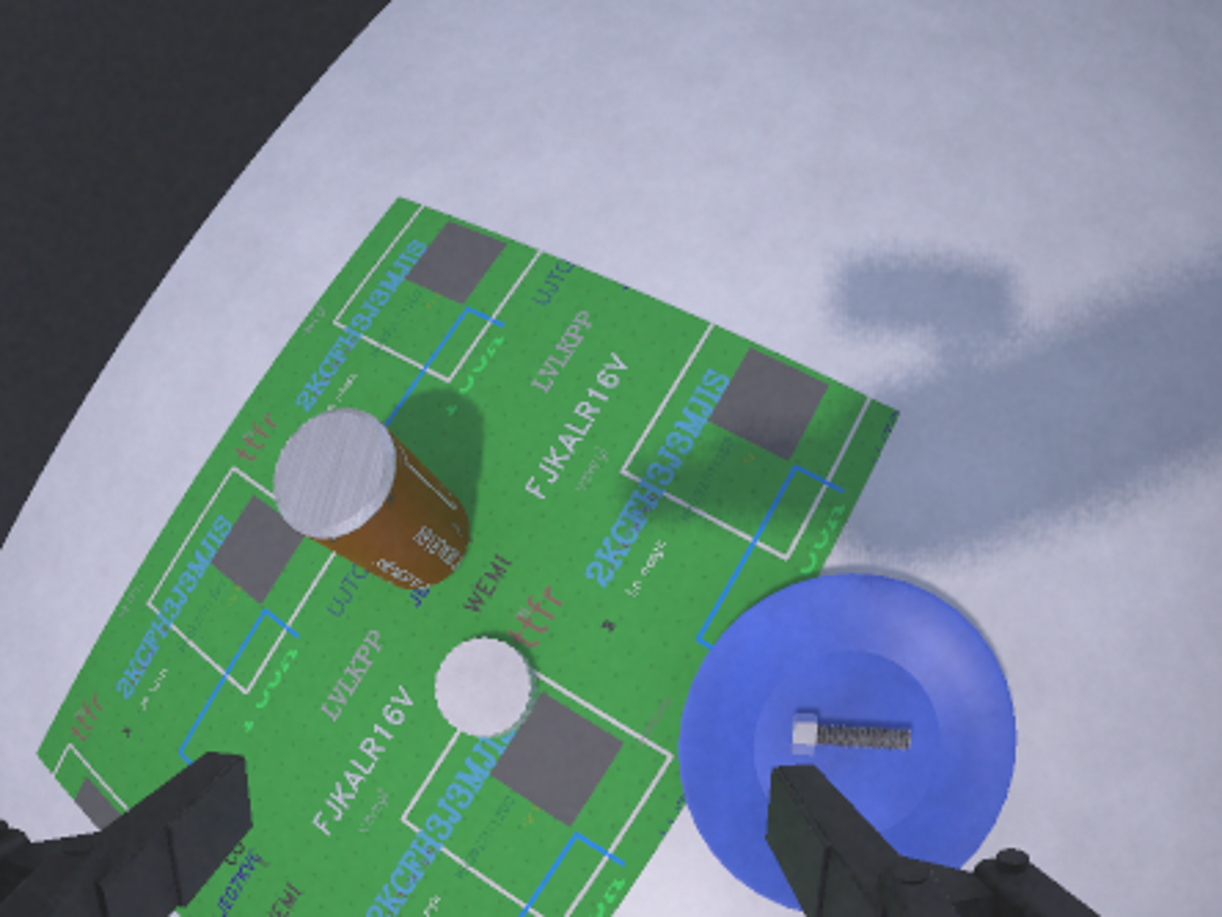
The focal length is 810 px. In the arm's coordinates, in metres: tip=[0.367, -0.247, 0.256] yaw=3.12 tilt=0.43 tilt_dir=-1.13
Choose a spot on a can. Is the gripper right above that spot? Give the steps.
Can: at (370, 499)
Where the gripper would land: (656, 775)
Error right in the picture ≈ -0.117 m
Error up in the picture ≈ 0.123 m
Picture right, in the arm's axes = (cos(yaw), sin(yaw)) = (cos(3.12), sin(3.12)) = (-1.000, 0.022)
Picture up, in the arm's axes = (-sin(yaw), cos(yaw)) = (-0.022, -1.000)
Move = error right · picture right + error up · picture up = -0.117 · (-1.000, 0.022) + 0.123 · (-0.022, -1.000) = (0.114, -0.126) m
Goal = tip + move = (0.367, -0.247) + (0.114, -0.126) = (0.481, -0.373) m
Length of the move = √(0.114² + (-0.126)²) = 0.170 m
Lined up (within 0.02 m)? 0.170 ≥ 0.02, so no
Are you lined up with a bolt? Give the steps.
Bolt: at (843, 736)
Where the gripper would land: (656, 775)
Error right in the picture ≈ 0.098 m
Error up in the picture ≈ 0.016 m
Picture right, in the arm's axes = (cos(yaw), sin(yaw)) = (cos(3.12), sin(3.12)) = (-1.000, 0.022)
Picture up, in the arm's axes = (-sin(yaw), cos(yaw)) = (-0.022, -1.000)
Move = error right · picture right + error up · picture up = 0.098 · (-1.000, 0.022) + 0.016 · (-0.022, -1.000) = (-0.098, -0.014) m
Goal = tip + move = (0.367, -0.247) + (-0.098, -0.014) = (0.269, -0.261) m
Length of the move = √((-0.098)² + (-0.014)²) = 0.099 m
Lined up (within 0.02 m)? 0.099 ≥ 0.02, so no
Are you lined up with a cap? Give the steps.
Cap: at (485, 687)
Where the gripper would land: (656, 775)
Error right in the picture ≈ -0.091 m
Error up in the picture ≈ 0.049 m
Picture right, in the arm's axes = (cos(yaw), sin(yaw)) = (cos(3.12), sin(3.12)) = (-1.000, 0.022)
Picture up, in the arm's axes = (-sin(yaw), cos(yaw)) = (-0.022, -1.000)
Move = error right · picture right + error up · picture up = -0.091 · (-1.000, 0.022) + 0.049 · (-0.022, -1.000) = (0.090, -0.051) m
Goal = tip + move = (0.367, -0.247) + (0.090, -0.051) = (0.457, -0.298) m
Length of the move = √(0.090² + (-0.051)²) = 0.103 m
Lined up (within 0.02 m)? 0.103 ≥ 0.02, so no
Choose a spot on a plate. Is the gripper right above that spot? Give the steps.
Plate: at (849, 681)
Where the gripper would land: (656, 775)
Error right in the picture ≈ 0.104 m
Error up in the picture ≈ 0.045 m
Picture right, in the arm's axes = (cos(yaw), sin(yaw)) = (cos(3.12), sin(3.12)) = (-1.000, 0.022)
Picture up, in the arm's axes = (-sin(yaw), cos(yaw)) = (-0.022, -1.000)
Move = error right · picture right + error up · picture up = 0.104 · (-1.000, 0.022) + 0.045 · (-0.022, -1.000) = (-0.105, -0.043) m
Goal = tip + move = (0.367, -0.247) + (-0.105, -0.043) = (0.262, -0.290) m
Length of the move = √((-0.105)² + (-0.043)²) = 0.113 m
Lined up (within 0.02 m)? 0.113 ≥ 0.02, so no
